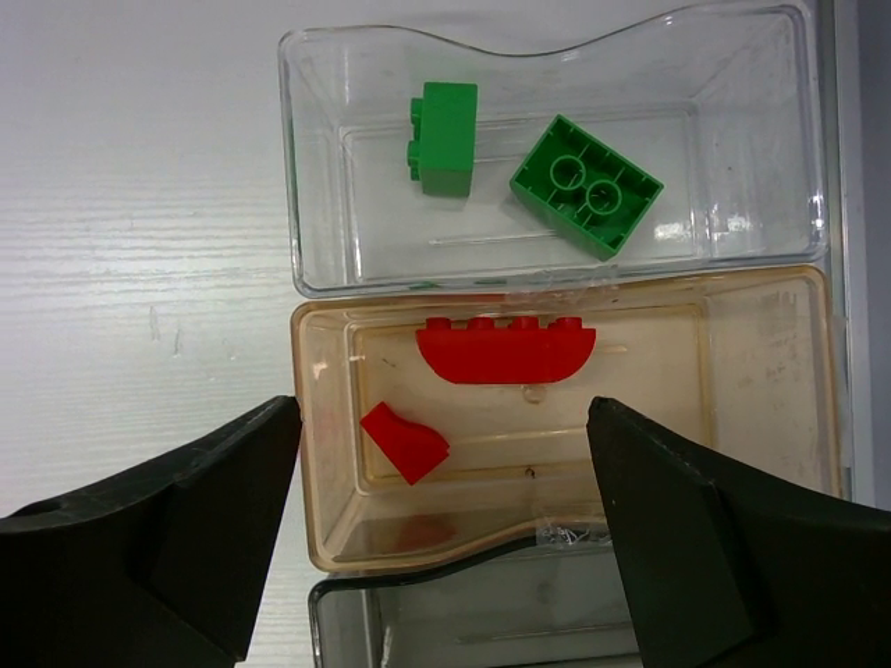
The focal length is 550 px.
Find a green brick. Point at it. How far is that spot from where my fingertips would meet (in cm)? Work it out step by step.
Where the fingertips would meet: at (440, 408), depth ~ 14.9 cm
Green brick: at (574, 181), depth ~ 20.9 cm
Ahead = object depth - fingertip depth = 20.9 - 14.9 = 6.0 cm
Right of the fingertips ~ 5.1 cm
Down from the fingertips ~ -7.8 cm
Straight-line distance = sqrt(ahead**2 + right**2 + down**2) = sqrt(6.0**2 + 5.1**2 + (-7.8)**2) = 11.1 cm
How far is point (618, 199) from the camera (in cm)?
20.1
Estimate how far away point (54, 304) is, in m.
0.22
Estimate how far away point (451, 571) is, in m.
0.17
